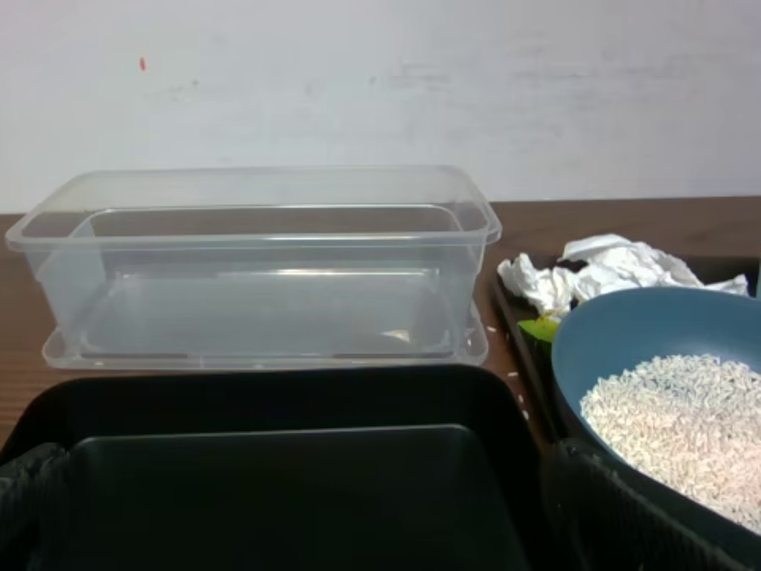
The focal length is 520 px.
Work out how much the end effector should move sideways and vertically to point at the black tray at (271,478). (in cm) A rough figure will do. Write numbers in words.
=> Two centimetres to the left; fifteen centimetres down.
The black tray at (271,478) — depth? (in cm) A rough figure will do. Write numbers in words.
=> Twenty-nine centimetres.
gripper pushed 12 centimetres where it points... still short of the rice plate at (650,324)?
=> Yes.
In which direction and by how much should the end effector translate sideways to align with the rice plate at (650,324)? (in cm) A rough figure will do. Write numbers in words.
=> Twenty-three centimetres to the right.
